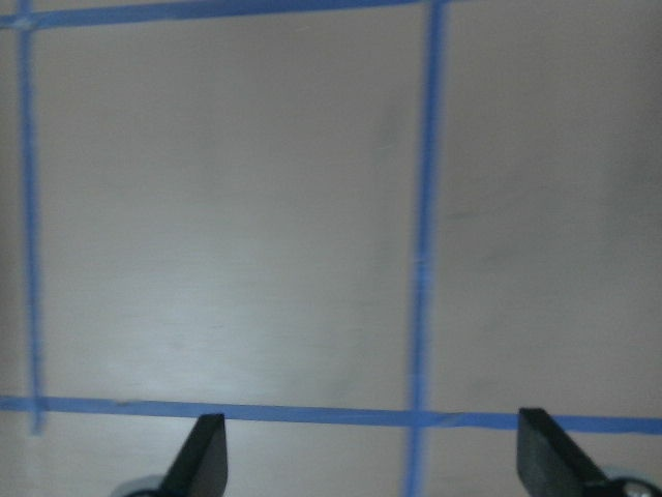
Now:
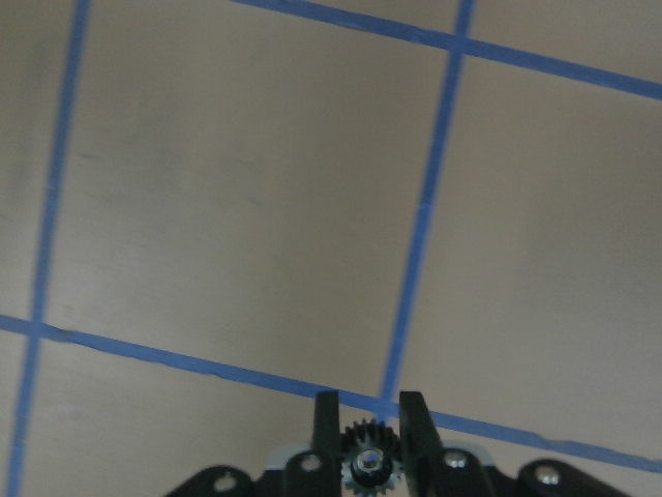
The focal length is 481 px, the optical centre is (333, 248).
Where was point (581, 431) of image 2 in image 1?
out of view
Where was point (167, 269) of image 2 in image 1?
[614, 314]
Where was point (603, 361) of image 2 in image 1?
out of view
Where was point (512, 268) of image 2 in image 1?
out of view
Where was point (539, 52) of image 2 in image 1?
out of view
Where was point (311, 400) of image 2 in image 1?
out of view
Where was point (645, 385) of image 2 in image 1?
out of view
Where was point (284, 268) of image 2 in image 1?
out of view
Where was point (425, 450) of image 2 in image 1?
on the gripper
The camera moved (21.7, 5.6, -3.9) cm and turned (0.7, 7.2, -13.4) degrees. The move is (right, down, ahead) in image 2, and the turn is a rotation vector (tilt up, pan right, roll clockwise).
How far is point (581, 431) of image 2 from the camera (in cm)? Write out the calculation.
In image 1: out of view, so can't triangulate
Depth by eye ≈ 32.3 cm
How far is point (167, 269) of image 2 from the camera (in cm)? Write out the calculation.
In image 1: (614, 314)
Lens distortion: small
With the camera's turn undone = (614, 314) rotated by (-0.7, -7.2, 13.4) degrees = (517, 369)
Parallax in x = 517 − 167 = 350 px
Pixels from centre = 517 − 333 = 184 px
Depth = (focal length × move right − pixels from centre × move ahead) / parallax = (481 × 21.7 − 184 × (-3.9)) / 350 = (10437.7 − (-717.6)) / 350 = 11155.3 / 350 = 31.9 cm
